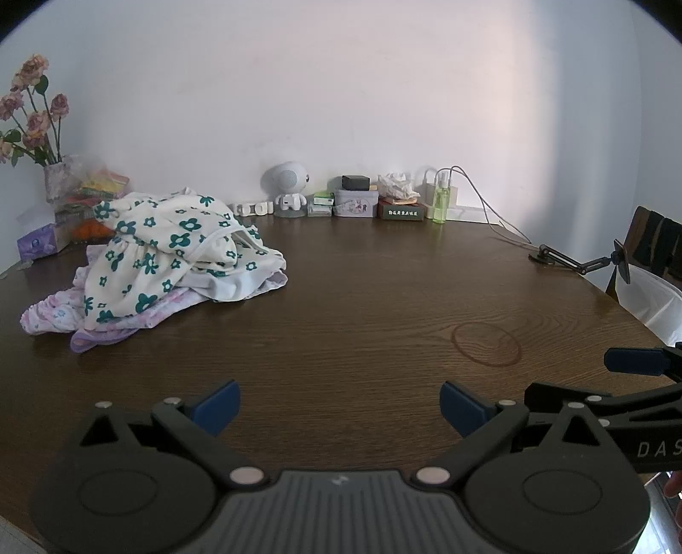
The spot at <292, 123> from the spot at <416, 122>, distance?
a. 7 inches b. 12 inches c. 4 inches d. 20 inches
b
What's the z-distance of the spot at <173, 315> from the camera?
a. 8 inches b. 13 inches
b
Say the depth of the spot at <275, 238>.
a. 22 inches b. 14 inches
a
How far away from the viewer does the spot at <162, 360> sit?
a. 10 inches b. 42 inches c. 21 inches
a
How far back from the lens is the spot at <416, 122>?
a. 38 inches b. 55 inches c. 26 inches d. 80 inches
c
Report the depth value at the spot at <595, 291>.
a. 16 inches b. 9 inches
a
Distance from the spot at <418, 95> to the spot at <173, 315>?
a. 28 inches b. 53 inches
a
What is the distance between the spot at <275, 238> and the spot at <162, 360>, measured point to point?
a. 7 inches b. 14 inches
b
